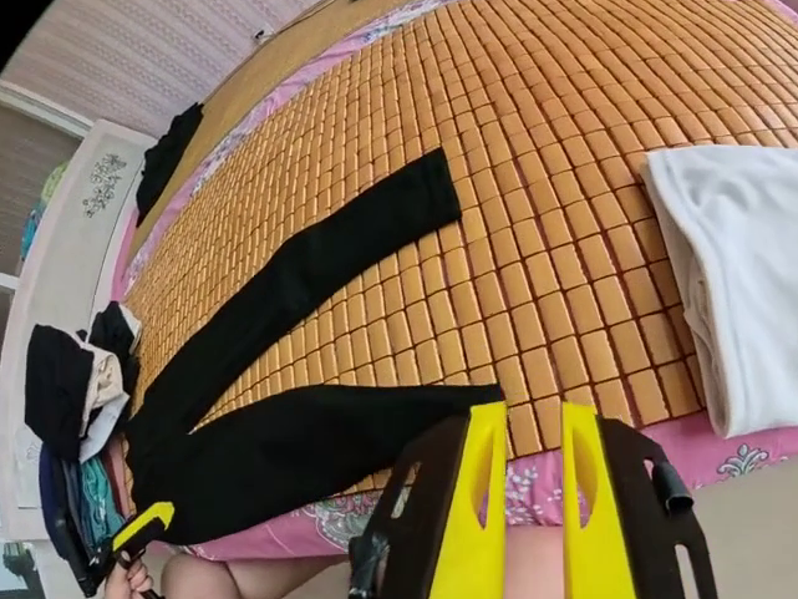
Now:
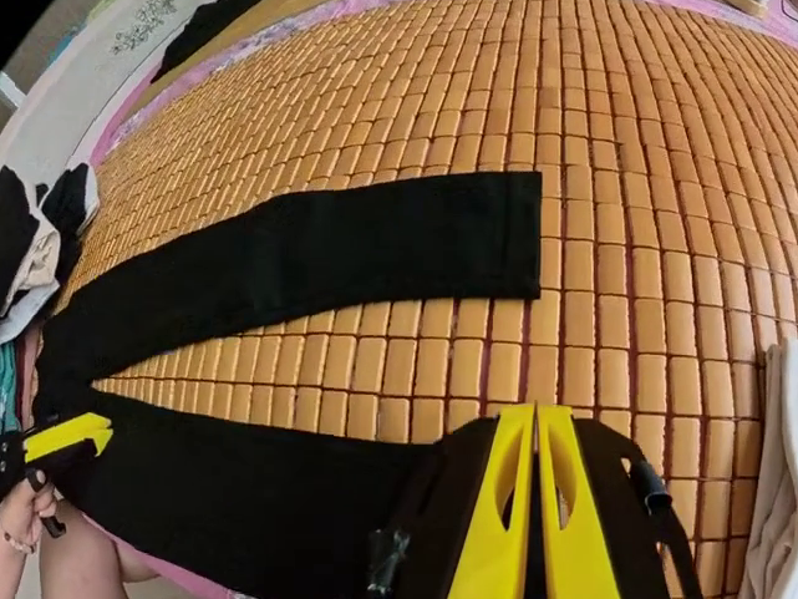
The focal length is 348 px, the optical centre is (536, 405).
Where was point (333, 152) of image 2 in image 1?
[312, 200]
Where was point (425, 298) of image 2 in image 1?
[396, 250]
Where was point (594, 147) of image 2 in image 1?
[476, 113]
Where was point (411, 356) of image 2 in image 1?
[398, 284]
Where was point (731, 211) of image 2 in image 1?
[586, 101]
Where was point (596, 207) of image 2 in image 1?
[487, 147]
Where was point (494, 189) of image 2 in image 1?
[414, 169]
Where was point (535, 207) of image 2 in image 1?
[444, 166]
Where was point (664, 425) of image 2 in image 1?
[574, 249]
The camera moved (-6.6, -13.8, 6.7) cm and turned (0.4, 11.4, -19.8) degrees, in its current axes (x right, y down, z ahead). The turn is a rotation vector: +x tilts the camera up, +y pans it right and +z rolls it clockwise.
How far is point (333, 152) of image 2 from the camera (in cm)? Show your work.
In image 1: (312, 200)
Lens distortion: too large to triangulate
Depth ≈ 26.9 cm
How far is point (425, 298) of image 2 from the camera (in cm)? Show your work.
In image 1: (396, 250)
Lens distortion: too large to triangulate
Depth ≈ 24.1 cm
